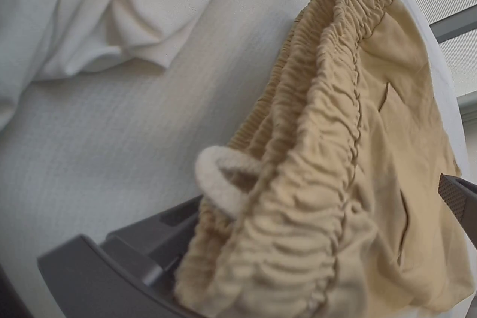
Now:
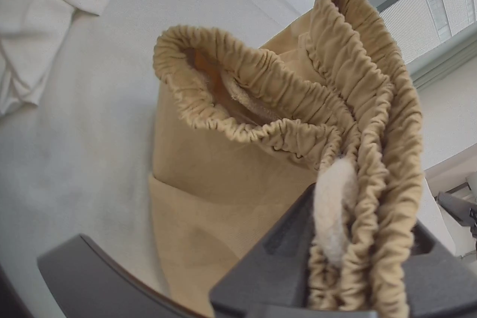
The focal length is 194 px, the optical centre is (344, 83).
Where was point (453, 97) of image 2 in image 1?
out of view
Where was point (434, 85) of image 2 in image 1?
out of view
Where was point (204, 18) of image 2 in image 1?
hidden
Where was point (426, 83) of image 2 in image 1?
out of view
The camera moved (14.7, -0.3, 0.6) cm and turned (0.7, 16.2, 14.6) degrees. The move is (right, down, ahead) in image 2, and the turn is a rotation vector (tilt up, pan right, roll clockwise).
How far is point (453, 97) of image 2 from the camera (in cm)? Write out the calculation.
Match in image 1: out of view, so can't triangulate
Depth by eye ~ 175.7 cm
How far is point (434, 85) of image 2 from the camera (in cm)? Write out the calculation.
Match in image 1: out of view, so can't triangulate
Depth by eye ~ 188.3 cm
